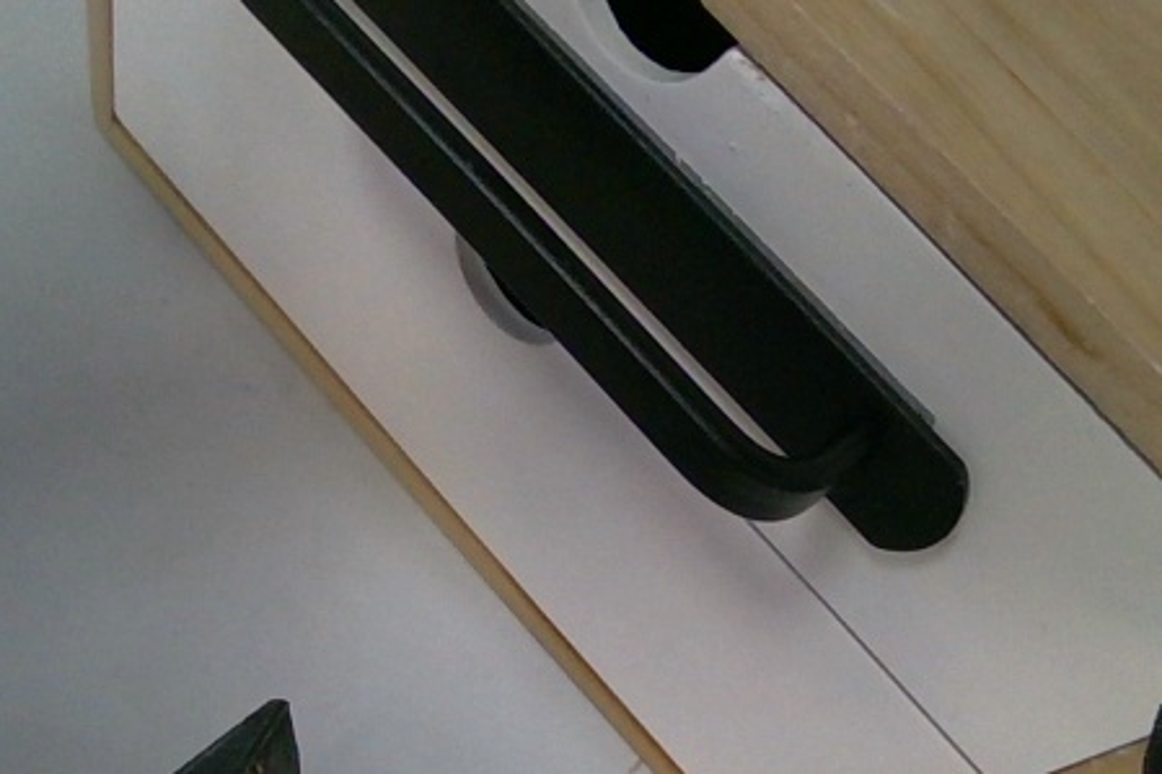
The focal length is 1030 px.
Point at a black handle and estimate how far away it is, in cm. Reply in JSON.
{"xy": [430, 22], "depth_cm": 20.3}
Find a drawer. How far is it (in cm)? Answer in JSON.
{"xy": [800, 739], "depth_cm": 26.0}
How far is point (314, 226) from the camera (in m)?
0.295
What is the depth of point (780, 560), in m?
0.230
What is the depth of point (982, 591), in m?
0.194
